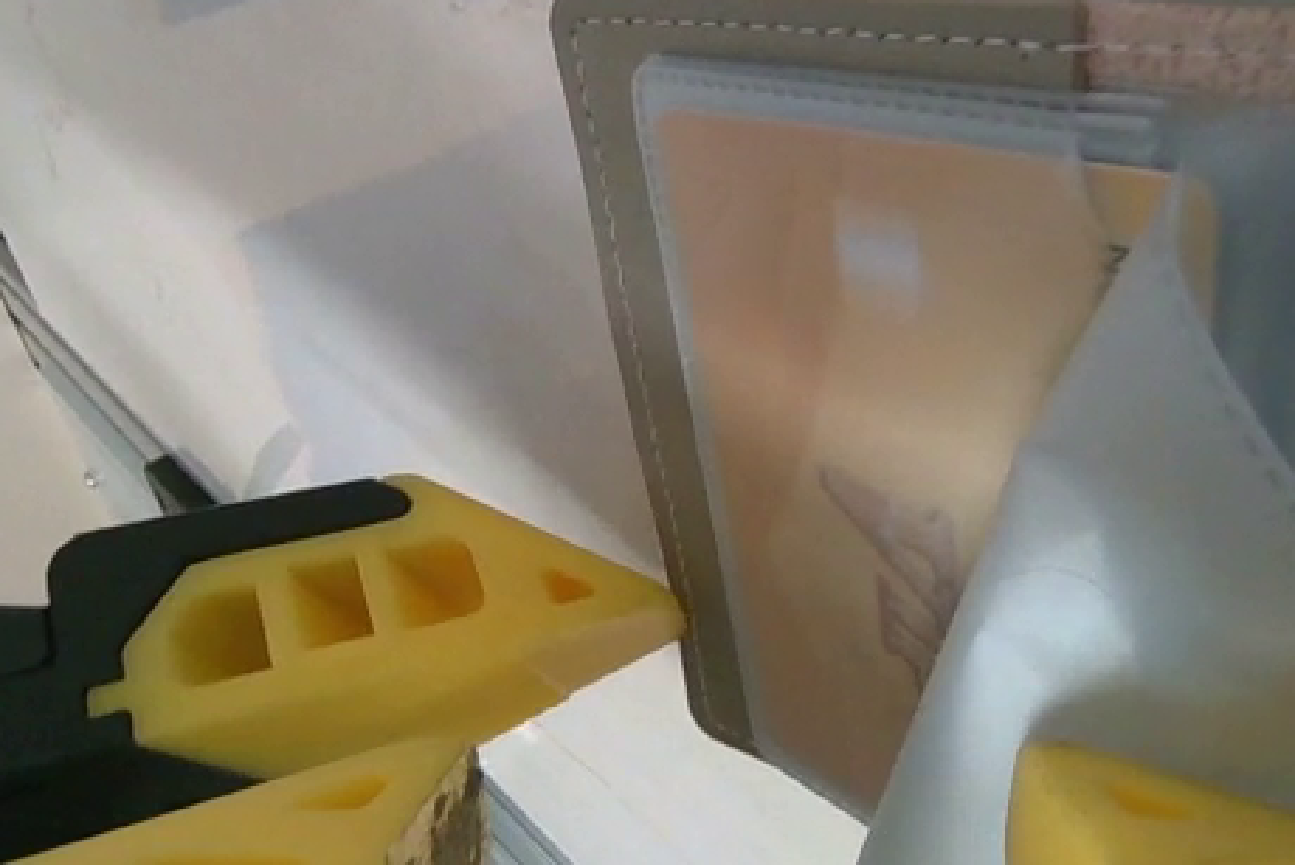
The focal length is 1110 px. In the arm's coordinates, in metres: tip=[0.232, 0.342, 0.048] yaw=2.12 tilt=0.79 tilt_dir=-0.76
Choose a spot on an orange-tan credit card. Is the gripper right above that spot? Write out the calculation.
Orange-tan credit card: at (879, 393)
Going straight down, the gripper lands at: (964, 593)
Error right in the image ≈ -0.013 m
Error up in the image ≈ 0.019 m
Image right, in the arm's axes = (cos(yaw), sin(yaw)) = (cos(2.12), sin(2.12)) = (-0.522, 0.853)
Image up, in the arm's axes = (-sin(yaw), cos(yaw)) = (-0.853, -0.522)
Move = error right × image right + error up × image up = -0.013 × (-0.522, 0.853) + 0.019 × (-0.853, -0.522) = (-0.009, -0.021) m
New position = tip + move = (0.232, 0.342) + (-0.009, -0.021) = (0.223, 0.321) m
Length of the move = √((-0.009)² + (-0.021)²) = 0.023 m
Lined up (within 0.02 m)? 0.023 ≥ 0.02, so no
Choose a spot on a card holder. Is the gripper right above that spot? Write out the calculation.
Card holder: at (612, 280)
Going straight down, the gripper lands at: (964, 593)
Error right in the image ≈ -0.054 m
Error up in the image ≈ 0.014 m
Image right, in the arm's axes = (cos(yaw), sin(yaw)) = (cos(2.12), sin(2.12)) = (-0.522, 0.853)
Image up, in the arm's axes = (-sin(yaw), cos(yaw)) = (-0.853, -0.522)
Move = error right × image right + error up × image up = -0.054 × (-0.522, 0.853) + 0.014 × (-0.853, -0.522) = (0.016, -0.053) m
New position = tip + move = (0.232, 0.342) + (0.016, -0.053) = (0.248, 0.289) m
Length of the move = √(0.016² + (-0.053)²) = 0.055 m
Lined up (within 0.02 m)? 0.055 ≥ 0.02, so no
